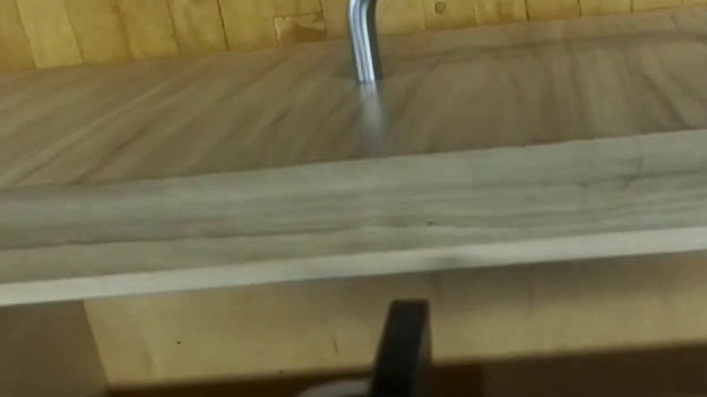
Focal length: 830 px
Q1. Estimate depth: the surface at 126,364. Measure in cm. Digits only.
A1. 31.1

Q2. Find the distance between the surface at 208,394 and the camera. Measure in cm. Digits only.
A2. 30.9

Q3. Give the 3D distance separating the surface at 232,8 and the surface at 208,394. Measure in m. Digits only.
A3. 0.733

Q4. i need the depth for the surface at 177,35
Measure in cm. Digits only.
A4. 100.2

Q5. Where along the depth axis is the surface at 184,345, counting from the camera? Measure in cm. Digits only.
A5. 30.5

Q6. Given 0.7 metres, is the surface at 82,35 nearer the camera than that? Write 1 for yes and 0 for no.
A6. 0

